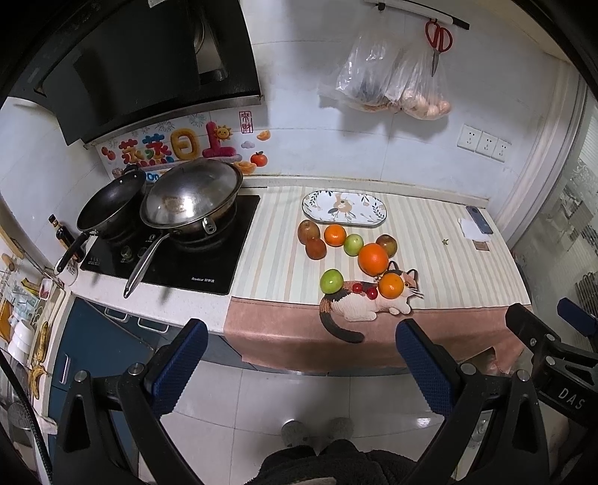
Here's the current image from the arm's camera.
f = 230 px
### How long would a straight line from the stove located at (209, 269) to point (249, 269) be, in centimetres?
11.5 centimetres

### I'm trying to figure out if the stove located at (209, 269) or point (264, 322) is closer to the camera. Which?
point (264, 322)

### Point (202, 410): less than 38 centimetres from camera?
no

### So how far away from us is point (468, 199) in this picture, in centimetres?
77.1 centimetres

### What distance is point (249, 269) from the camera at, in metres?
0.606 metres

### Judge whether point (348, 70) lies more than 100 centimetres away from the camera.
no

